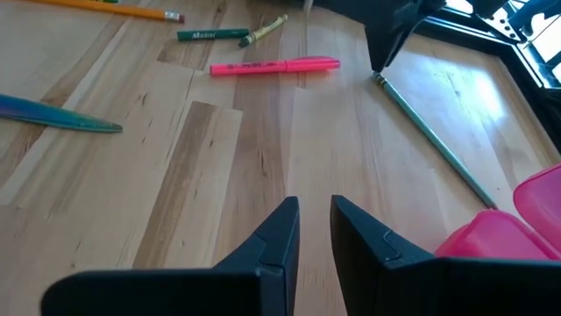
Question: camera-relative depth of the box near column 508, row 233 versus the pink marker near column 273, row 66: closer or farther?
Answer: Closer.

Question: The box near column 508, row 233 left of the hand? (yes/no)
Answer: No.

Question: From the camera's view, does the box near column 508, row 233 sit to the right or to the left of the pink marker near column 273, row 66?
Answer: Right.

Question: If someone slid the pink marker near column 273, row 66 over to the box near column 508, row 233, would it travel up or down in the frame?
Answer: Down.

